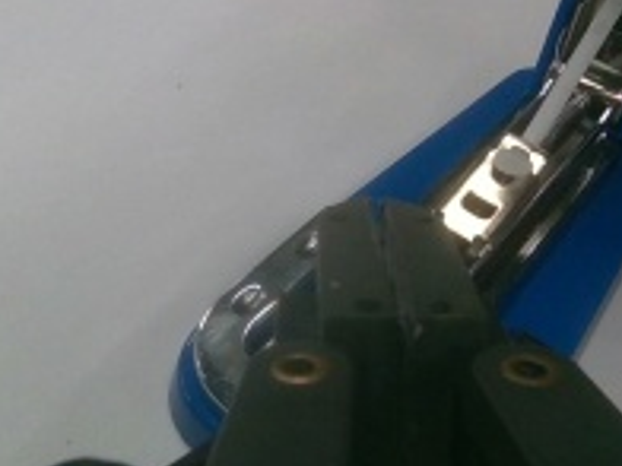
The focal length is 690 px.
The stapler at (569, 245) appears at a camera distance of 14.5 cm.
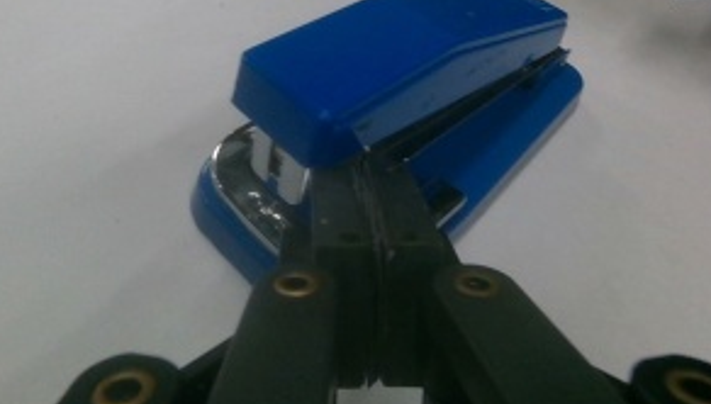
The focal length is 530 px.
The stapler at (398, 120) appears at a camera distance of 9.4 cm.
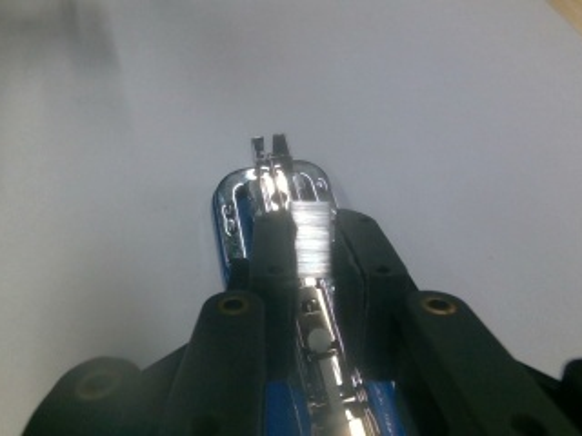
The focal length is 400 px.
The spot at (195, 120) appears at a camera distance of 22.3 cm.
